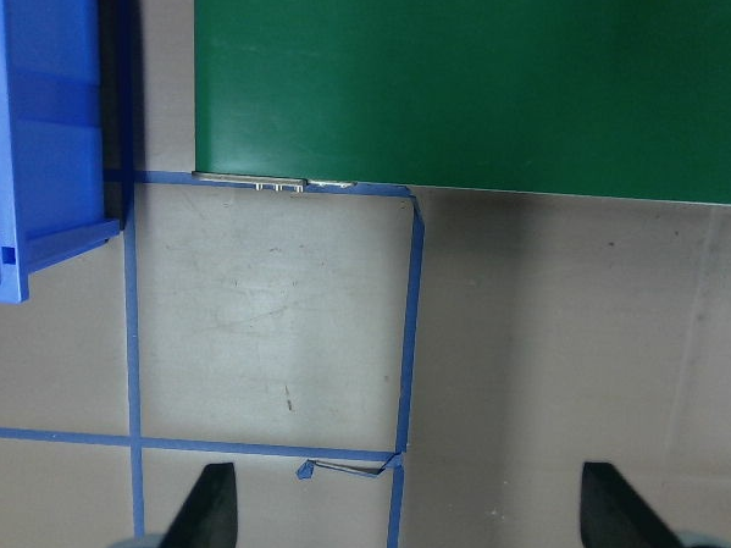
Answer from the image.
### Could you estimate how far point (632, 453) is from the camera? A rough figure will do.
~51 centimeters

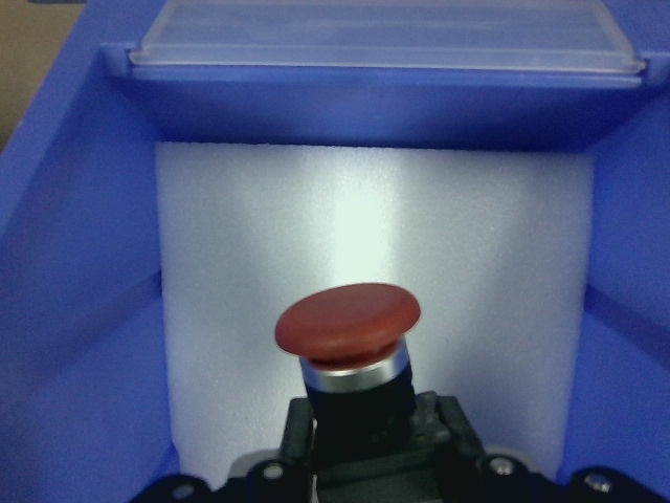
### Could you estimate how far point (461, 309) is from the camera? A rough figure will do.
~20 centimeters

